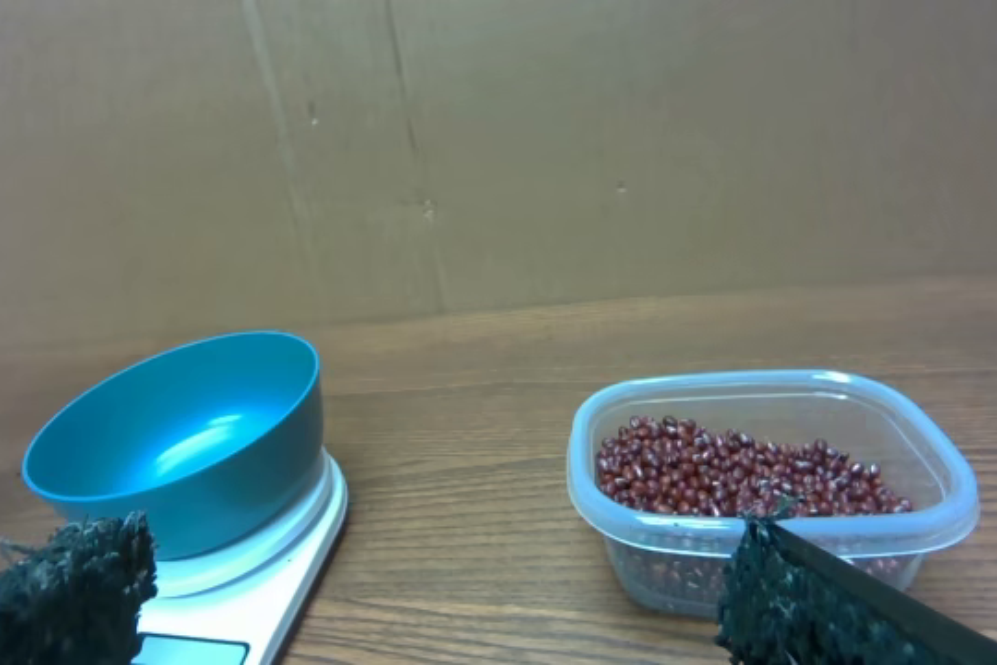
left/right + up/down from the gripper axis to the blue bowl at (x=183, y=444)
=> To line the gripper up with the blue bowl at (x=183, y=444) in its own frame, it should move 18.4cm to the left and 17.2cm down.
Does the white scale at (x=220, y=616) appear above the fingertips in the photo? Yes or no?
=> No.
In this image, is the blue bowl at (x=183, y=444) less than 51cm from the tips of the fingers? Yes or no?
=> yes
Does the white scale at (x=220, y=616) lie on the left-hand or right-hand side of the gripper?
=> Left, judging by the image.
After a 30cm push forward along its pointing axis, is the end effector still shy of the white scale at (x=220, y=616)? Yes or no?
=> no
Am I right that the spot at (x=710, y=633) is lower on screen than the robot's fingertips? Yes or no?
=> Yes.
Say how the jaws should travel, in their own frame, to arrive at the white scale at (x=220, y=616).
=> Shift 11.6cm to the left, 18.6cm down and 14.2cm forward.
